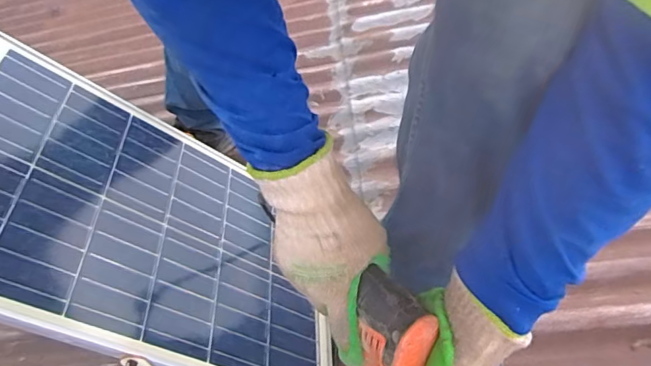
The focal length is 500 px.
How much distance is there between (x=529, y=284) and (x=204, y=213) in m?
0.45

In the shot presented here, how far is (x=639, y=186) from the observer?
282mm

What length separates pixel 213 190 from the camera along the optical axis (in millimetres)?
714

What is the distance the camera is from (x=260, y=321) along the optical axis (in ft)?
2.06

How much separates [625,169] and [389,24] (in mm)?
1065

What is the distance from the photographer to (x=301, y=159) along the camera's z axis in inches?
14.86

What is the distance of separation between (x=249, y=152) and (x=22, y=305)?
0.27 meters

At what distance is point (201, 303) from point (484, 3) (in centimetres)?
44.0

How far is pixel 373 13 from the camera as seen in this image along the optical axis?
4.275 ft

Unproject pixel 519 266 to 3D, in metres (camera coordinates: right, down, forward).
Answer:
(0.129, 0.057, 0.344)

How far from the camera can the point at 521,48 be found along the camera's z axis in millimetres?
306

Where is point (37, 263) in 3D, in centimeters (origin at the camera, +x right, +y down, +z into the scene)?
(-28.3, 7.9, 47.3)

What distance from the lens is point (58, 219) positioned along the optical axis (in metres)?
0.52

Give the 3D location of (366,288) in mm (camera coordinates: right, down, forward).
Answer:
(34, 90, 421)

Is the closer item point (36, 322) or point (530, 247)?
point (530, 247)

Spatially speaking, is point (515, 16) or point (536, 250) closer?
point (515, 16)

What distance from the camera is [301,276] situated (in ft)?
1.38

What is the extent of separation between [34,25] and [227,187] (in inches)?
53.87

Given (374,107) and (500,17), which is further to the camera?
(374,107)

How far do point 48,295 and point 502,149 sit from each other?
0.42 meters

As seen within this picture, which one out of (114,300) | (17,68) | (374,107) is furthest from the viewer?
(374,107)

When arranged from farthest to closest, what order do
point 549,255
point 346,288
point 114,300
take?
point 114,300, point 346,288, point 549,255

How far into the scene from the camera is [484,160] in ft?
1.27
